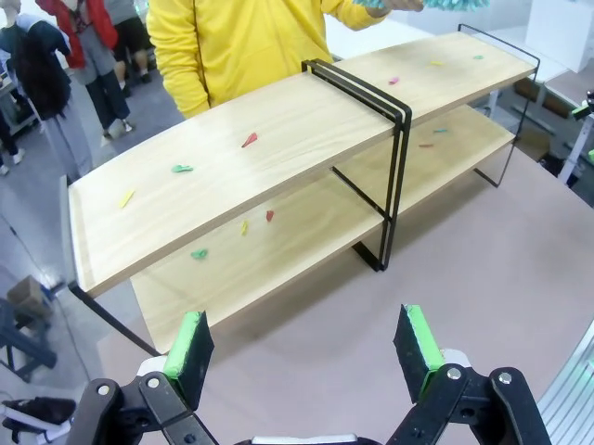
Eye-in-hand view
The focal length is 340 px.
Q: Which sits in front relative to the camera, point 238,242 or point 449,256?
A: Point 238,242, it seems.
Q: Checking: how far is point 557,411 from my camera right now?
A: 51.2 centimetres.
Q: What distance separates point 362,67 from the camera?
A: Maybe 49.1 centimetres.
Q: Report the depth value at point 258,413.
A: Roughly 50.6 centimetres.
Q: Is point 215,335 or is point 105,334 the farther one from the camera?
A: Point 105,334 is further away.
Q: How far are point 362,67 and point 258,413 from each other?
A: 59.4 centimetres or so.
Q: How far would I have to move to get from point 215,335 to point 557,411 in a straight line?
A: 78.0 centimetres or so.
